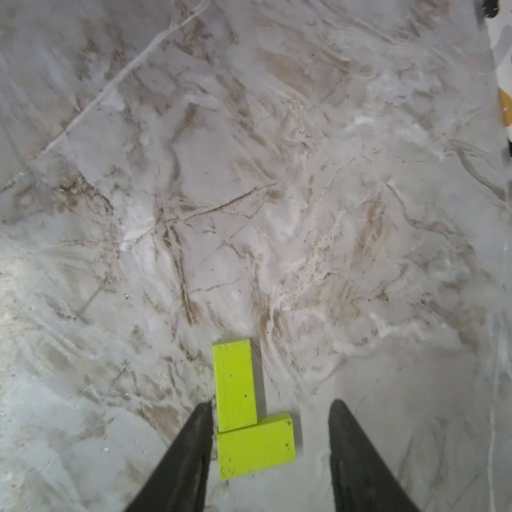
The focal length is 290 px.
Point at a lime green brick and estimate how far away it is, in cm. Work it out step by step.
Location: (253, 449)
Edges: (218, 455), (293, 435)
Size in the image = √((293 - 218)² + (455 - 435)²) = 78 px
Actual size ≈ 5.8 cm
Distance from the camera = focal length · actual size / size in the image = 290 · 5.8 / 78 = 21.6 cm
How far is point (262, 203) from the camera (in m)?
0.27
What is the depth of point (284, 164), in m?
0.28
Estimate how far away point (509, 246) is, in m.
0.33
